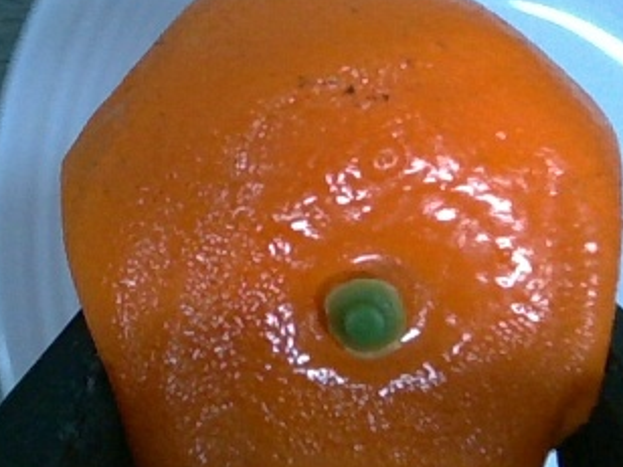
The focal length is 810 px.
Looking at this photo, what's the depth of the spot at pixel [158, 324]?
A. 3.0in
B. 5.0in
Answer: A
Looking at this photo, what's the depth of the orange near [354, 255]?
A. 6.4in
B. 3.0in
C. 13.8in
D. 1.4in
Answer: B
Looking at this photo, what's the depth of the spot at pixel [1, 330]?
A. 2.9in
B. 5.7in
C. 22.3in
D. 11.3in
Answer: B
